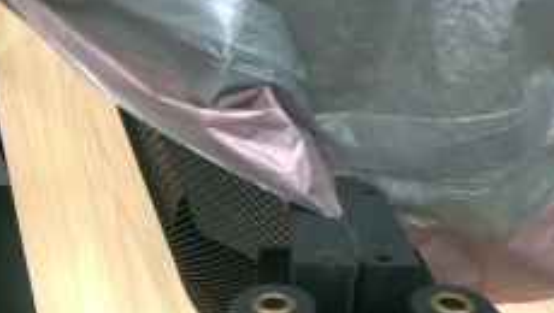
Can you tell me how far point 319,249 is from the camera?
0.287 feet

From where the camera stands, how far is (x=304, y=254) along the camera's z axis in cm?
8.6

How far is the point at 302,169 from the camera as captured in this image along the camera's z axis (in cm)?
10.7

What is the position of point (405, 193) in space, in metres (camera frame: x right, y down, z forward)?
(0.036, 0.011, 0.146)

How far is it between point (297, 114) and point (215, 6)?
2.8 centimetres

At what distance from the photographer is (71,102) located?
451 millimetres

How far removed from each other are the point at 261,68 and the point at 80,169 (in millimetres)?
326

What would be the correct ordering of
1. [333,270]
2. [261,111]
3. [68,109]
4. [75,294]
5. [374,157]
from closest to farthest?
1. [333,270]
2. [261,111]
3. [374,157]
4. [75,294]
5. [68,109]

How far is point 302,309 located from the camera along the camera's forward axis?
0.237 ft

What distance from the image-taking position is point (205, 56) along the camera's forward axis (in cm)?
10.8

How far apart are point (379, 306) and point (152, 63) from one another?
0.067m

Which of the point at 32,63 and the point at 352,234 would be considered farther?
the point at 32,63

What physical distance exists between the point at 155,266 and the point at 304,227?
0.271m

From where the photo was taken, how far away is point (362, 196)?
119 mm

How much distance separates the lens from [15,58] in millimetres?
489

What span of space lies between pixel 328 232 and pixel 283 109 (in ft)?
0.099

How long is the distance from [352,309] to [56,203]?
0.341 m

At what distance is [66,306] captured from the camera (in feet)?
1.072

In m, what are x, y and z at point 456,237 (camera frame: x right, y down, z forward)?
(0.053, 0.024, 0.153)

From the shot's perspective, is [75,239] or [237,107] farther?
[75,239]

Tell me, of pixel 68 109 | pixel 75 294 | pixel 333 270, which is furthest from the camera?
pixel 68 109

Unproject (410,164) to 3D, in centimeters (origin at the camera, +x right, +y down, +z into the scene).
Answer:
(3.7, 0.2, 14.4)

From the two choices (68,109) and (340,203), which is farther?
(68,109)
